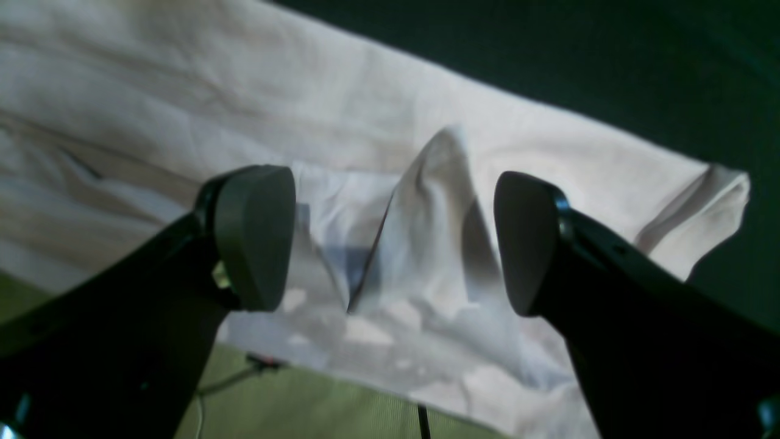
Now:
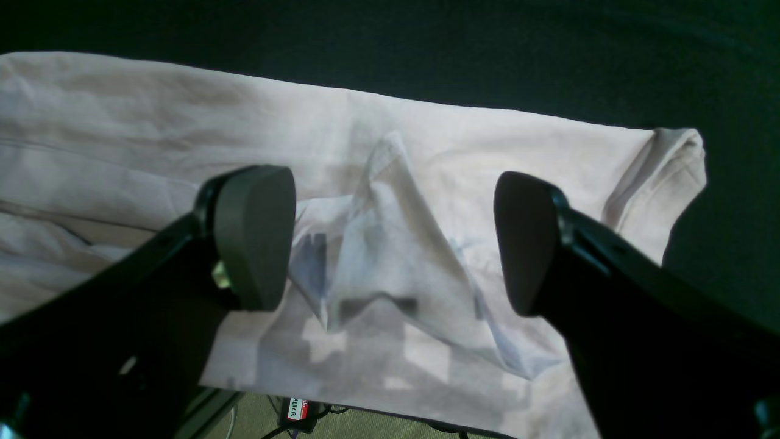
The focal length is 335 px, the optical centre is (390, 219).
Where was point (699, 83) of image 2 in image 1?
[763, 122]
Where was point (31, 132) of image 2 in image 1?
[35, 33]
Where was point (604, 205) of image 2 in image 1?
[641, 230]
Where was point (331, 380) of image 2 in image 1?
[339, 354]
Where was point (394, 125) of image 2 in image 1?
[455, 108]
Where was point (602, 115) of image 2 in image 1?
[661, 136]
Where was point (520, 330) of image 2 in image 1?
[538, 342]
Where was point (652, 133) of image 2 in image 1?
[707, 167]
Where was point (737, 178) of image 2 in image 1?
[769, 225]
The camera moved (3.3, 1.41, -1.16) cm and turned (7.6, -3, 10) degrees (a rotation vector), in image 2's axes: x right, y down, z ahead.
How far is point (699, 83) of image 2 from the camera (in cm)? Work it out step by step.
In image 1: (763, 122)
Lens distortion: too large to triangulate
Depth by eye ≈ 21.8 cm
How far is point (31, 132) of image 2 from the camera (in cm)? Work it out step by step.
In image 1: (35, 33)
Lens distortion: too large to triangulate
Depth by eye ≈ 22.1 cm
